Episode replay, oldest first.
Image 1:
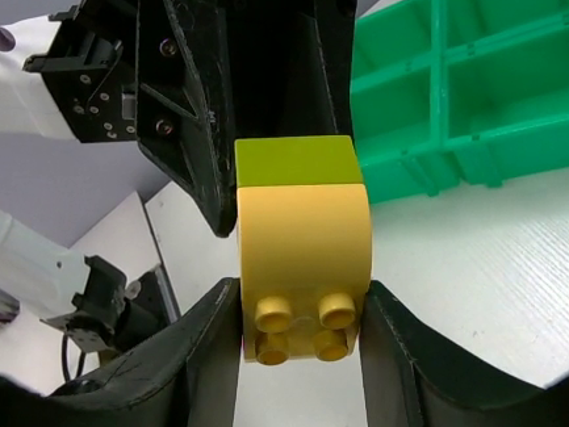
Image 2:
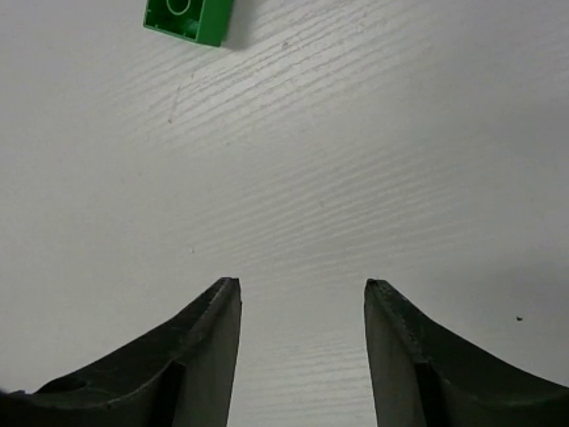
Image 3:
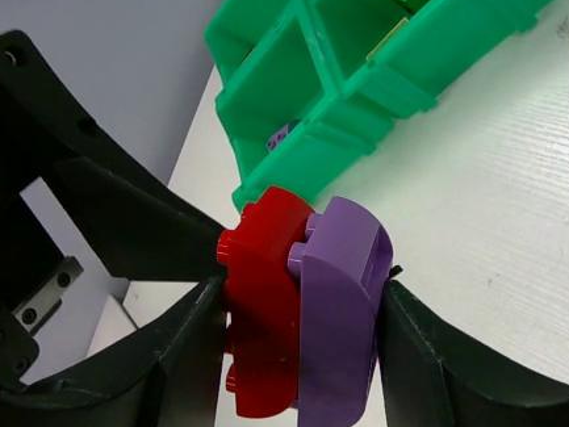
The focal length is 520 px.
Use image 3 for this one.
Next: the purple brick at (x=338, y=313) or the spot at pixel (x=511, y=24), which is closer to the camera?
The purple brick at (x=338, y=313).

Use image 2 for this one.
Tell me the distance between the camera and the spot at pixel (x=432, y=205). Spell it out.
Two hundred seventeen millimetres.

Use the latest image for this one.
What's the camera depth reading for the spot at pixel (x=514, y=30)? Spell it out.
Three hundred seventy millimetres.

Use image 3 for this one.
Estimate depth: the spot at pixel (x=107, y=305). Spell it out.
Seven hundred eighty-six millimetres.

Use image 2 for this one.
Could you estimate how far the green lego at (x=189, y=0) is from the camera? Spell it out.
Two hundred twenty-eight millimetres.

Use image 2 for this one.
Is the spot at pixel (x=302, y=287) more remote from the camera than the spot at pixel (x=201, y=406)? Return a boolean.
True

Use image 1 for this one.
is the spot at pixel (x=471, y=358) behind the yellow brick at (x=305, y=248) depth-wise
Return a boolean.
False

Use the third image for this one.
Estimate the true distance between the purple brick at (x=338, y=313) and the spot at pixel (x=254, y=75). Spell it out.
Three hundred eighty-nine millimetres.

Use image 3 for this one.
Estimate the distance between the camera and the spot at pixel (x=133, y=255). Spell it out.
Two hundred three millimetres.

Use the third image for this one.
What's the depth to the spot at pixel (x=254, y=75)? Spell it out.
Four hundred eighty-three millimetres.

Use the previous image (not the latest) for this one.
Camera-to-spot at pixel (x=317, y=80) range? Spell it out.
Two hundred thirty millimetres.

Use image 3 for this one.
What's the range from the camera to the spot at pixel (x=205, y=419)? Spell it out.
One hundred sixteen millimetres.

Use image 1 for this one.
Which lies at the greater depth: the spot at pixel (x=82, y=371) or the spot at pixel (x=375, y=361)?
The spot at pixel (x=82, y=371).

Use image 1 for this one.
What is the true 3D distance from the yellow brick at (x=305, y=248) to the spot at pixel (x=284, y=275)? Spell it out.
Eight millimetres.

